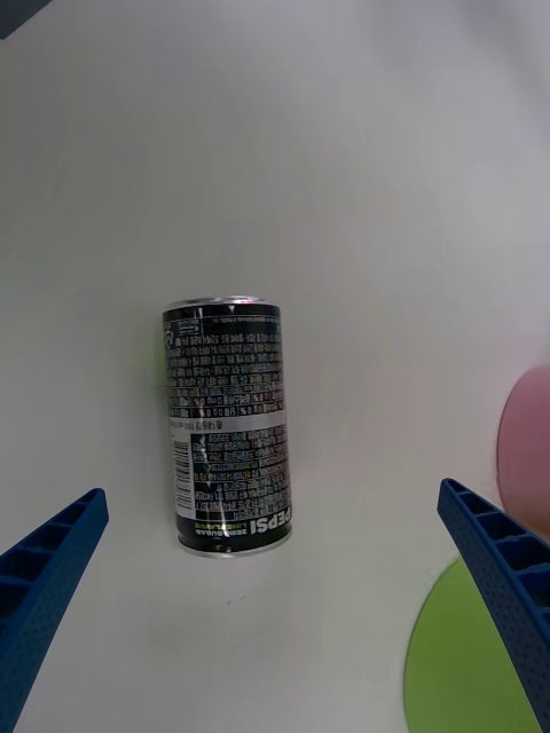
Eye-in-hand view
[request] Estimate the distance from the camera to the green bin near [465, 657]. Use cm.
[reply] about 26.6 cm
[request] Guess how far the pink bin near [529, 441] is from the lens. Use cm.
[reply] about 33.2 cm
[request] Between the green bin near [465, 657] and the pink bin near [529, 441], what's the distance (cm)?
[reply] about 15.6 cm
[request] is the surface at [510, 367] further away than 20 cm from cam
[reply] yes
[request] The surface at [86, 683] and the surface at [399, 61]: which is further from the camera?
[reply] the surface at [399, 61]
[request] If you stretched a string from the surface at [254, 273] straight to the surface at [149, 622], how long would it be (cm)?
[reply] about 18.1 cm
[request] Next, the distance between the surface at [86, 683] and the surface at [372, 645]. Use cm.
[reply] about 17.3 cm
